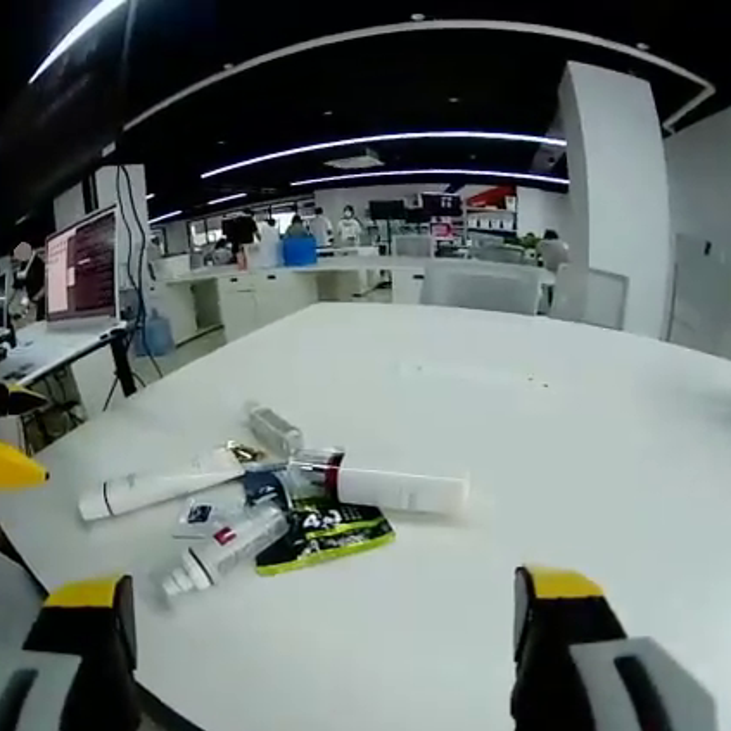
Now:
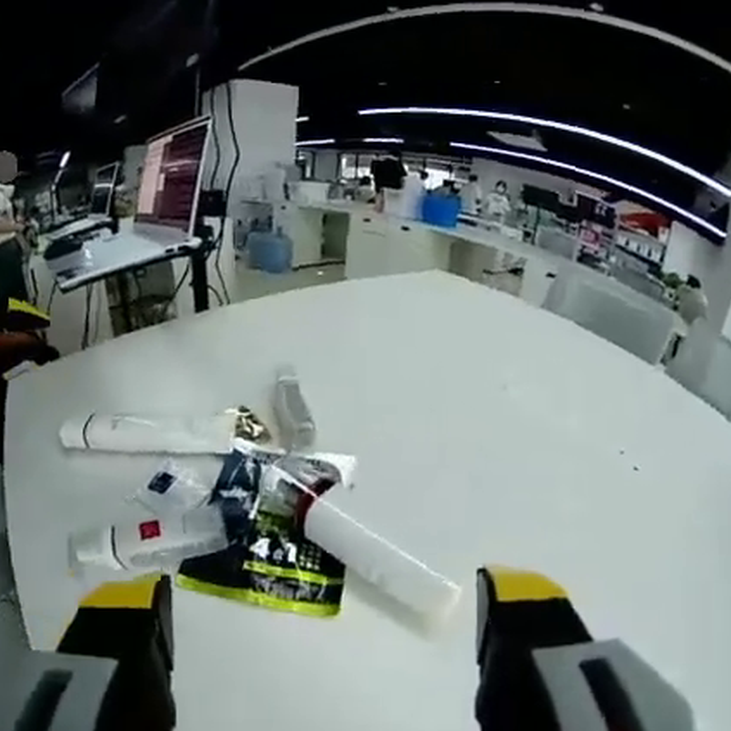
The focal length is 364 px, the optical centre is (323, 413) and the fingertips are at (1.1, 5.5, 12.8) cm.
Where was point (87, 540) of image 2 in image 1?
[170, 569]
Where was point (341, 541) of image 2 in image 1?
[371, 488]
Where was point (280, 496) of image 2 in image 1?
[306, 482]
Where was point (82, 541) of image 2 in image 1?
[165, 573]
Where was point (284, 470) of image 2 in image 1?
[302, 462]
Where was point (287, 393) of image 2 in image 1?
[265, 417]
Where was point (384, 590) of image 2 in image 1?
[415, 508]
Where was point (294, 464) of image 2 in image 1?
[305, 457]
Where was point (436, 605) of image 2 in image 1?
[455, 499]
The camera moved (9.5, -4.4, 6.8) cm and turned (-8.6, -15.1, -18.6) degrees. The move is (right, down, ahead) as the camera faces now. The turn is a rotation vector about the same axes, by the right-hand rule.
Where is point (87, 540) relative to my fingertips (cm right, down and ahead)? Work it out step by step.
Same point in image 1: (170, 569)
Lens distortion: too large to triangulate
Depth ≈ 21.4 cm
Right of the camera ≈ -17.3 cm
Down from the camera ≈ 9.2 cm
From the fingertips = (right, down, depth) - fingertips = (-17.3, 9.2, 21.4) - (1.1, 5.5, 12.8) = (-18.4, 3.7, 8.6) cm
If I closed now, would that point be between the fingertips? no
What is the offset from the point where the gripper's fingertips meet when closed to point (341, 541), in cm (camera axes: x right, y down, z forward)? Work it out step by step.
Same point in image 1: (371, 488)
Lens distortion: small
With the camera's turn undone = (371, 488) rotated by (8.6, 15.1, 18.6) degrees = (451, 464)
Disparity in x = 451 - 341 = 110 px
Pixels from centre = 451 - 323 = 128 px
Depth = (focal length × move right - pixels from centre × move ahead) / disparity = (364 × 9.5 - 128 × 6.8) / 110 = (3458 - 870.4) / 110 = 2587.6 / 110 = 23.5 cm
Right of the camera ≈ 1.2 cm
Down from the camera ≈ 8.6 cm
From the fingertips = (right, down, depth) - fingertips = (1.2, 8.6, 23.5) - (1.1, 5.5, 12.8) = (0.1, 3.1, 10.7) cm
If I closed now, would that point be between the fingertips? no
